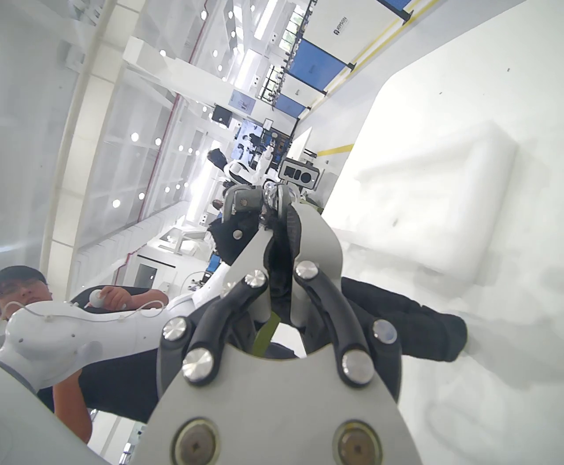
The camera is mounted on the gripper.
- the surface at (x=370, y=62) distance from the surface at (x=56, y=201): 17 ft
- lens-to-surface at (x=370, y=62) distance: 9 ft
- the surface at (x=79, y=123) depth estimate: 10 ft
